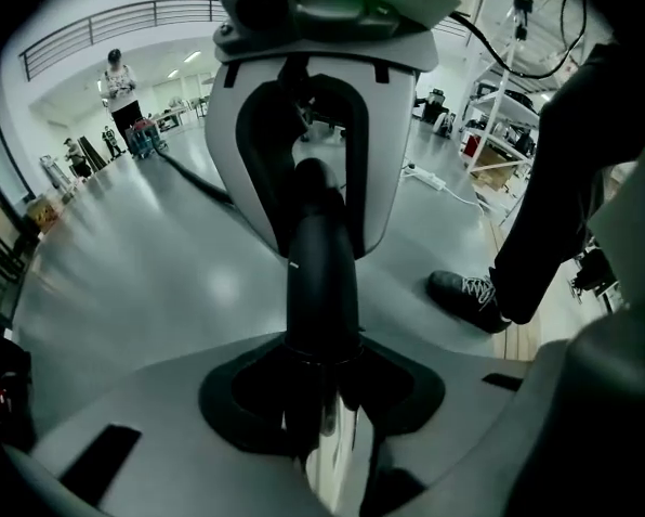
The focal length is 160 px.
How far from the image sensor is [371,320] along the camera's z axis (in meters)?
0.334

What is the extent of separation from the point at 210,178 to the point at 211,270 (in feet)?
1.993

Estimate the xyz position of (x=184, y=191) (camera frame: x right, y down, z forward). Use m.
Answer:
(-0.676, -0.325, 0.616)

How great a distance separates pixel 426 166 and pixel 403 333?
1.051m

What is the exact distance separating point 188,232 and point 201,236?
0.071 metres

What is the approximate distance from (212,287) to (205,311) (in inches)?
2.43

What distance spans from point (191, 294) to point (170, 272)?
4.86 inches

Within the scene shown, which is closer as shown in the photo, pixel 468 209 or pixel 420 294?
pixel 420 294

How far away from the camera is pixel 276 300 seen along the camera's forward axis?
347 millimetres

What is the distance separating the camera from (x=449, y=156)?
1.146 meters

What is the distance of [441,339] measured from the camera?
303 mm

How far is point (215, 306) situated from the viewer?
0.327 m

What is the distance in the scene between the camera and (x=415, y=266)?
416mm

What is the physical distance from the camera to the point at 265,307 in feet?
1.105

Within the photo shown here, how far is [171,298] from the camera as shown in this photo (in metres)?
0.324

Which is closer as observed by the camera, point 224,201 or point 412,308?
point 412,308

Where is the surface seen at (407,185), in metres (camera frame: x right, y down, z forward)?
(0.394, -0.332, 0.667)

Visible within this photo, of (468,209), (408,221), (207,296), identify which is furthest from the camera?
(468,209)

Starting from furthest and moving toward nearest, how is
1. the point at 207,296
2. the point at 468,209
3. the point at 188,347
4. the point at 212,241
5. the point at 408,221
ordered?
1. the point at 468,209
2. the point at 408,221
3. the point at 212,241
4. the point at 207,296
5. the point at 188,347

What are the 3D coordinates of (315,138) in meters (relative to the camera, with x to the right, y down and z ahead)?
(-0.049, -0.909, 1.059)

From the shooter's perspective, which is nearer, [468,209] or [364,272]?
[364,272]

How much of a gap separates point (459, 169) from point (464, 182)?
0.956 ft

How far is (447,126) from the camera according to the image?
6.374 feet
